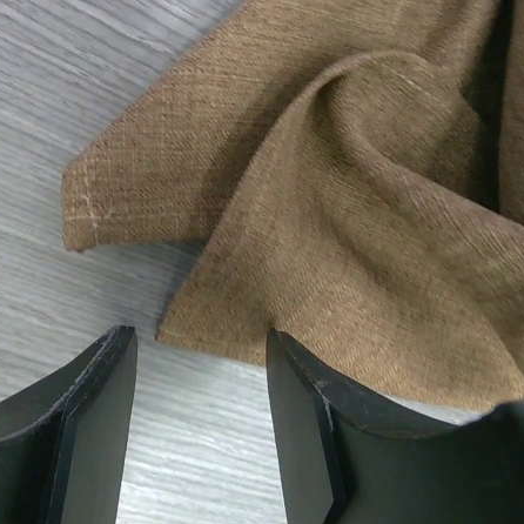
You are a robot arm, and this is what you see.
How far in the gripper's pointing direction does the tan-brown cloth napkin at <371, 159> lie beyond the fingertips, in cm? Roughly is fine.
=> Estimated 4 centimetres.
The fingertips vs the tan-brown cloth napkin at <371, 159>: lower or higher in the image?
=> In the image, the fingertips appear lower than the tan-brown cloth napkin at <371, 159>.
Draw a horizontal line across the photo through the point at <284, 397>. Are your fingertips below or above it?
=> The fingertips appear above the point at <284, 397> in the photo.
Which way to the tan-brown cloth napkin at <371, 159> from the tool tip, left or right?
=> The tan-brown cloth napkin at <371, 159>? right.
